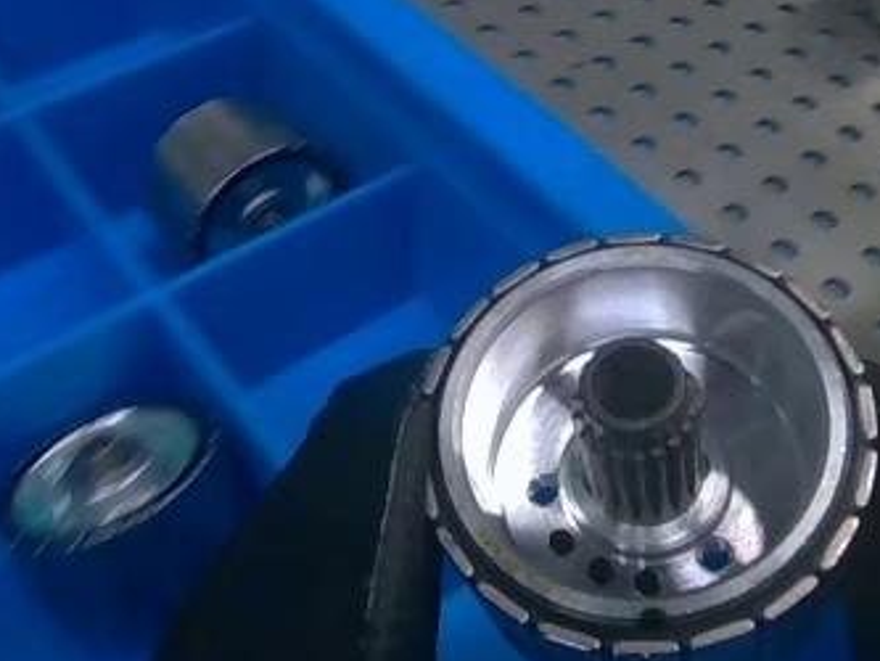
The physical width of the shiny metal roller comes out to 3.7 cm.
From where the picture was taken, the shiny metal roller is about 7.8 cm away.
